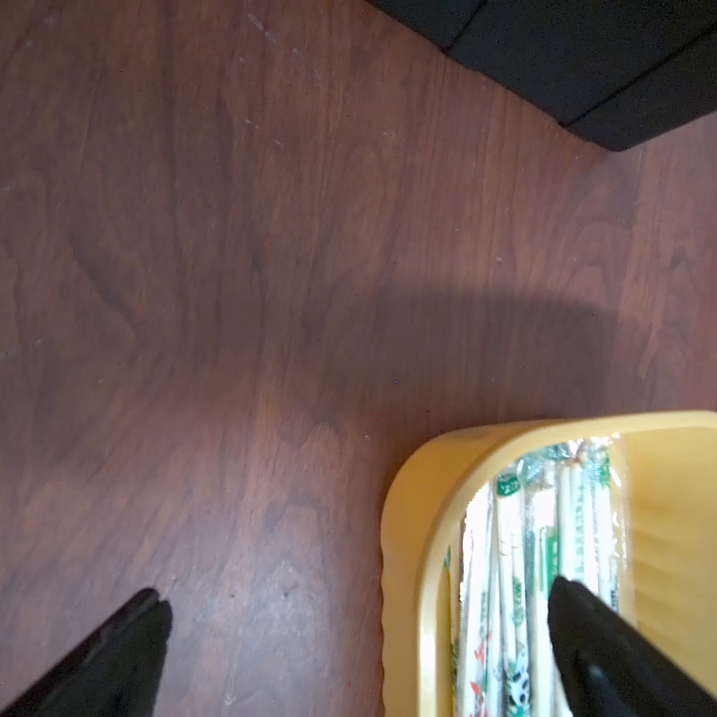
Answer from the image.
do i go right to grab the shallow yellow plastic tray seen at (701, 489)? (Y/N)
Y
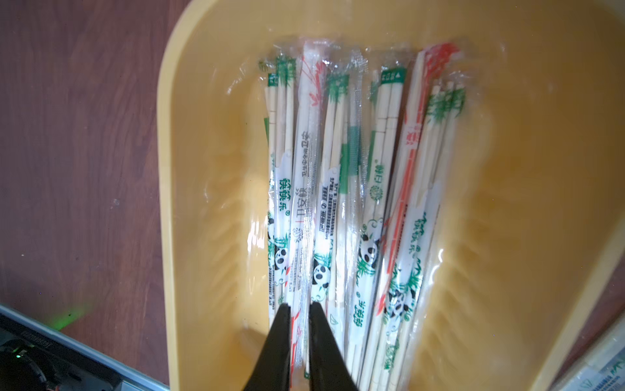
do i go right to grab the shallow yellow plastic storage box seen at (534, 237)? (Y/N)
Y
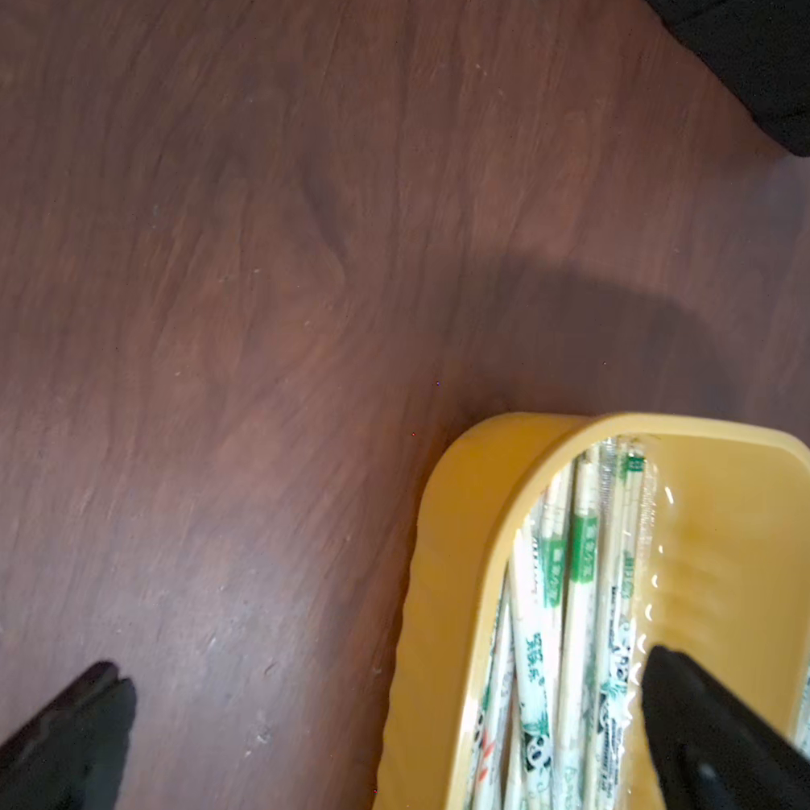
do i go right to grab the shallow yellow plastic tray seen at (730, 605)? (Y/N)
Y
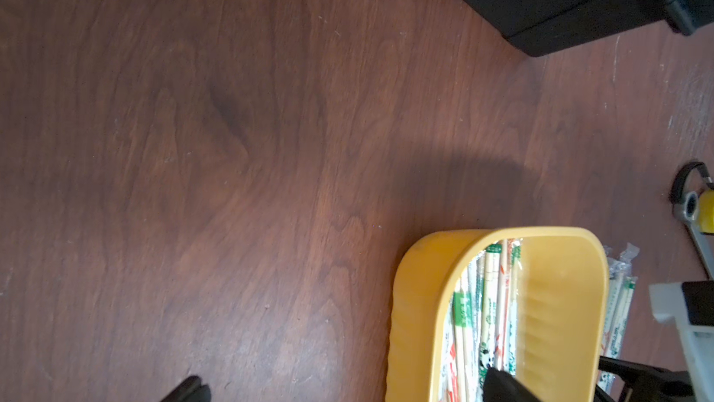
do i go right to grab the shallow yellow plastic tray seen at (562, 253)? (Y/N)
Y
